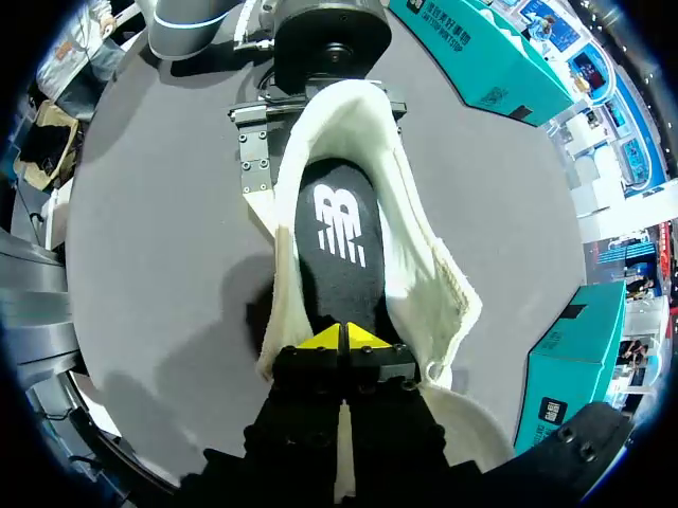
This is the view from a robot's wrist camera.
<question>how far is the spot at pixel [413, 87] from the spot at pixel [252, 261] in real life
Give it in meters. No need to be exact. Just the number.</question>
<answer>0.30</answer>
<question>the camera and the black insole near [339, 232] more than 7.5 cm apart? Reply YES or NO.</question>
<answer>YES</answer>
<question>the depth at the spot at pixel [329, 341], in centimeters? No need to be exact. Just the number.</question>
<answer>10</answer>
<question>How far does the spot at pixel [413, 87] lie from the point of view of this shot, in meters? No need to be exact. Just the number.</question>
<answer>0.25</answer>
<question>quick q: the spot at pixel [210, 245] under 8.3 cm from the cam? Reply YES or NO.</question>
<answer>NO</answer>
